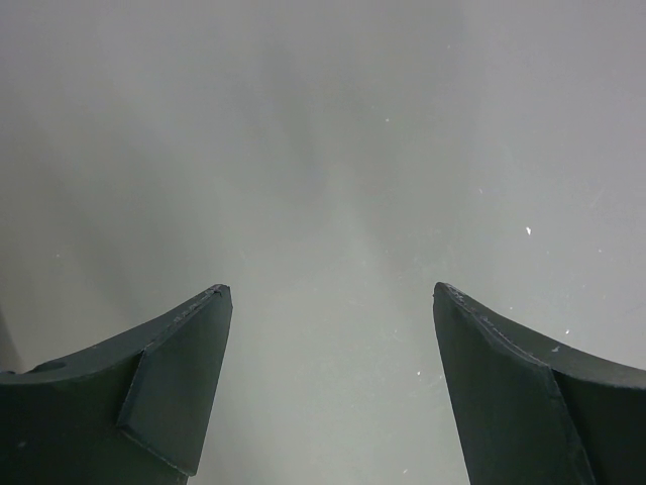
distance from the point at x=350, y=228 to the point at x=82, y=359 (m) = 0.24
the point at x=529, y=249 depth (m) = 0.34
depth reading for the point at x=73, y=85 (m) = 0.26
